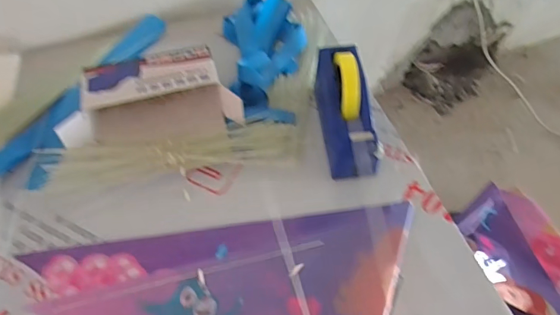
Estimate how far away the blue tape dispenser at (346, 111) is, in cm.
64.5
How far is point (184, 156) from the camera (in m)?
0.66
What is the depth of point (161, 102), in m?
0.66
